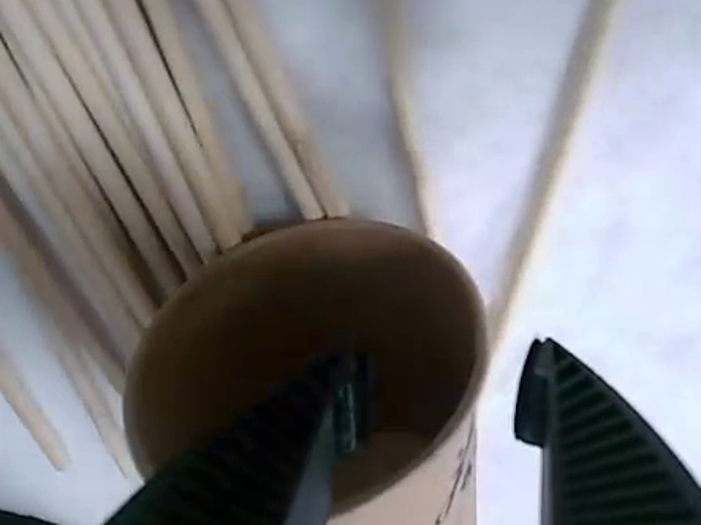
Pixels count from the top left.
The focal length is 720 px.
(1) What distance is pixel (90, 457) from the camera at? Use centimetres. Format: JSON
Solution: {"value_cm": 24}
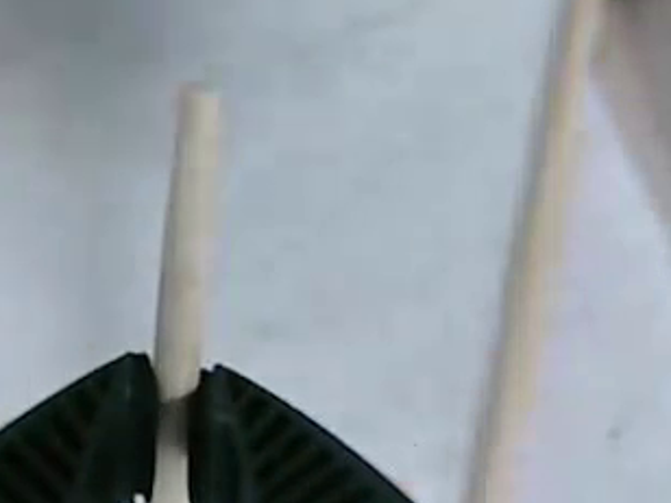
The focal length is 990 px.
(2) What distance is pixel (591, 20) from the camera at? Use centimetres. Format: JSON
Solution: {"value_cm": 20}
